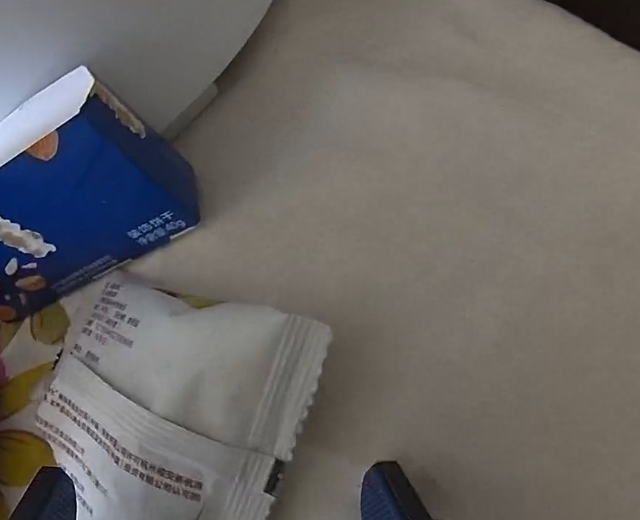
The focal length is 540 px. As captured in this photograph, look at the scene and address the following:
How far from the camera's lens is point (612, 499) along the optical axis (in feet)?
0.313

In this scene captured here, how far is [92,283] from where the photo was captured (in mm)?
165

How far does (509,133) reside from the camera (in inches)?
5.45

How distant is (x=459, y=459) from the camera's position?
110mm

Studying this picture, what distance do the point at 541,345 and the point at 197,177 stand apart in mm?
112

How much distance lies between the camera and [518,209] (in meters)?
0.129

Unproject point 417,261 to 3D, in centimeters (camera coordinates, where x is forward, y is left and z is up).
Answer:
(13.3, -2.4, 0.0)

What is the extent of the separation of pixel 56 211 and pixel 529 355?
0.123 meters

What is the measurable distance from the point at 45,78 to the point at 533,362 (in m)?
0.139

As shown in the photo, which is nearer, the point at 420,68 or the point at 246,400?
the point at 246,400

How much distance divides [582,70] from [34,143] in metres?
0.147

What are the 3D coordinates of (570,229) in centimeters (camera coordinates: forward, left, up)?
(12.3, -6.1, 0.9)

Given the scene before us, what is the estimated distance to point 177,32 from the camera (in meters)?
0.148

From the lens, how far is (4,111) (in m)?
0.129

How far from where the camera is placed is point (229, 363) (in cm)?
11.4

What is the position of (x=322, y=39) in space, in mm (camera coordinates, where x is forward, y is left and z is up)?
(175, -3, 74)

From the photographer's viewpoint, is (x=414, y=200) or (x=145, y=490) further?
(x=414, y=200)

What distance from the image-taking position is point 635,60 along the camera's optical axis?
0.137m

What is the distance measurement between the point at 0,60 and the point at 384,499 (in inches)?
5.27

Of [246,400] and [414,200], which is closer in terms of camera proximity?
[246,400]

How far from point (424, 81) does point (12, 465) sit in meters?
0.176
